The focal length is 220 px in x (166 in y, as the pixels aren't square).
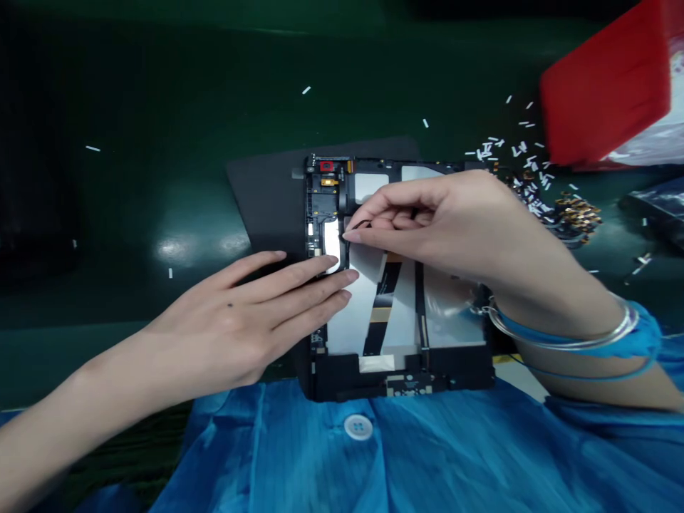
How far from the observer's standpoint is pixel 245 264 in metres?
0.116

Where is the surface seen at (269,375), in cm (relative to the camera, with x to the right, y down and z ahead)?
(-6.0, 13.1, 17.7)

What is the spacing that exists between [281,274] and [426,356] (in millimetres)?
147

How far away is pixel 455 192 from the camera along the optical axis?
12.1cm

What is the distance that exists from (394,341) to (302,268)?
0.121 metres

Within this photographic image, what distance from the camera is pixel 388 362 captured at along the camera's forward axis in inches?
7.12

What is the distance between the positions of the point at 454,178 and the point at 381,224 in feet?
0.178

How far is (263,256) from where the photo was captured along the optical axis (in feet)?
0.408

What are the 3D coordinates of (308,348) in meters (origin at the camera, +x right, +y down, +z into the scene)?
(-0.026, 0.089, 0.162)

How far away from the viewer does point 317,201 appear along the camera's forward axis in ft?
0.539

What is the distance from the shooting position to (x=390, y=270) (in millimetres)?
181

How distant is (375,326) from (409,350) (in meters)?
0.040

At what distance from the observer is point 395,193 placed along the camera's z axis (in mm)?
138

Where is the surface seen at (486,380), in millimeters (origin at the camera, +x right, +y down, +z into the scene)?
(110, 131, 206)

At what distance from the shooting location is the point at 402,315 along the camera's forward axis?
19.8 cm

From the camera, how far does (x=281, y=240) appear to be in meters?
0.160
